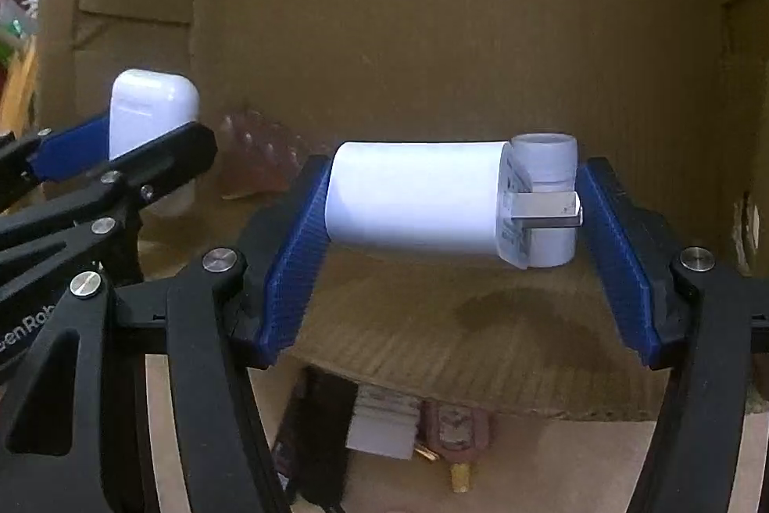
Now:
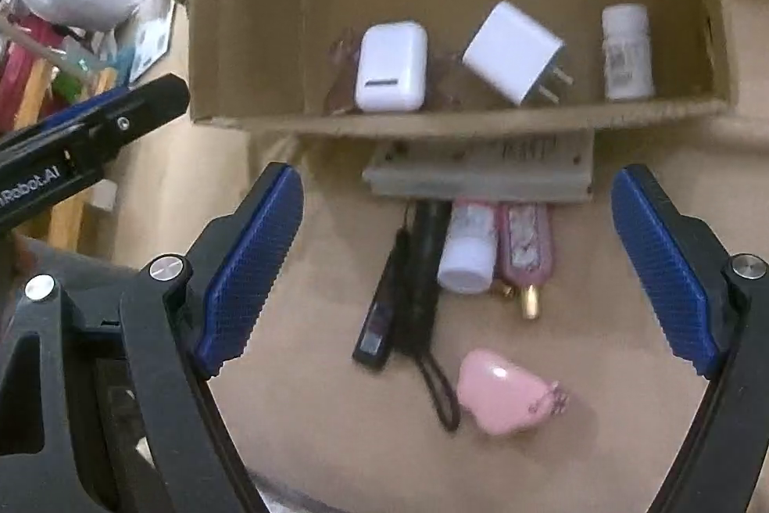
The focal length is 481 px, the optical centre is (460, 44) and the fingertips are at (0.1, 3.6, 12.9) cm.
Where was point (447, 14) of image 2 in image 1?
[380, 88]
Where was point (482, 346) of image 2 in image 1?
[402, 508]
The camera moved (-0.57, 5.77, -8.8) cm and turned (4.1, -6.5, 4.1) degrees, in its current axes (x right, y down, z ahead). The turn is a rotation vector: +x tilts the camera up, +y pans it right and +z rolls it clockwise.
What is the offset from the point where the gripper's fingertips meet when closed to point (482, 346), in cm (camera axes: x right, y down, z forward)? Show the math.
Match in image 1: (402, 508)
Lens distortion: too large to triangulate
Depth: about 21.0 cm
Right of the camera: about 1.1 cm
Down from the camera: about 15.3 cm
From the fingertips = (right, down, depth) - fingertips = (1.1, 15.3, 21.0) - (0.1, 3.6, 12.9) = (1.0, 11.7, 8.1) cm
Between the fingers? no
